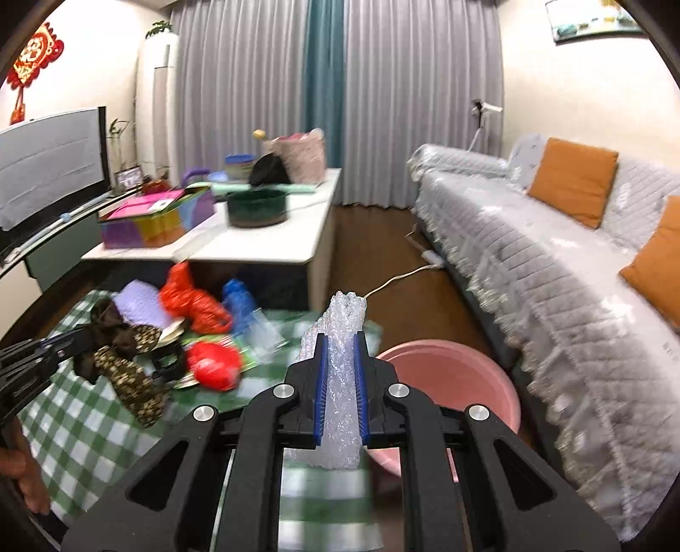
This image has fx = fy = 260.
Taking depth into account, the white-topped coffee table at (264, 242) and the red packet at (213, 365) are two hundred thirty-five millimetres apart.
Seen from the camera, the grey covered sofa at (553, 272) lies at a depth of four hundred forty millimetres.
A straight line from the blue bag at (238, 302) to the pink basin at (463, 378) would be four hundred two millimetres long.
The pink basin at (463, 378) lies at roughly four hundred five millimetres from the camera.
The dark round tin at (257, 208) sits four hundred ninety-four millimetres from the camera.
